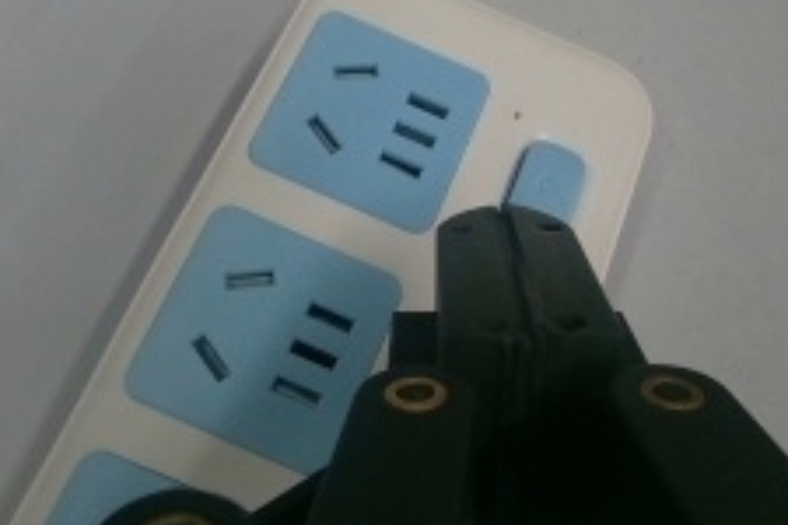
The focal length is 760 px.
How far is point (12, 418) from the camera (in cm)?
14.0
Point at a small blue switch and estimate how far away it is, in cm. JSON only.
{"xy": [544, 176], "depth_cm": 13.7}
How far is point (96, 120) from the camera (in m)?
0.159
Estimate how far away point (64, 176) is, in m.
0.155
